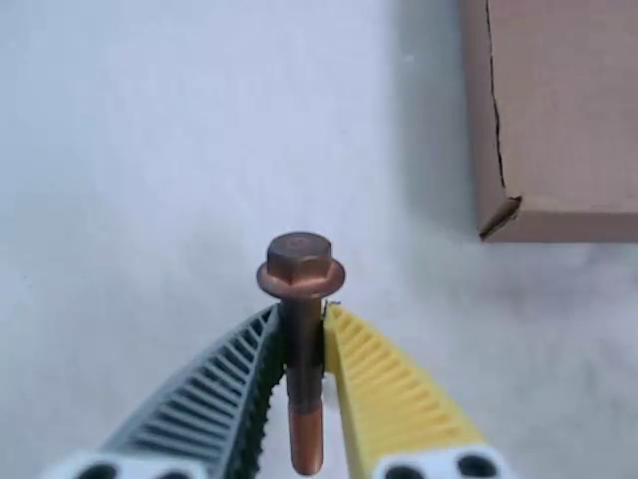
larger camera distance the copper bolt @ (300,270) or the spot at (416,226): spot at (416,226)
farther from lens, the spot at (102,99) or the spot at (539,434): spot at (102,99)
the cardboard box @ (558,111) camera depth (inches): 7.6
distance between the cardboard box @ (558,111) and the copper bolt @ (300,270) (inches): 5.8
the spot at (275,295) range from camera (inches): 4.5
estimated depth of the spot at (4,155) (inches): 8.5
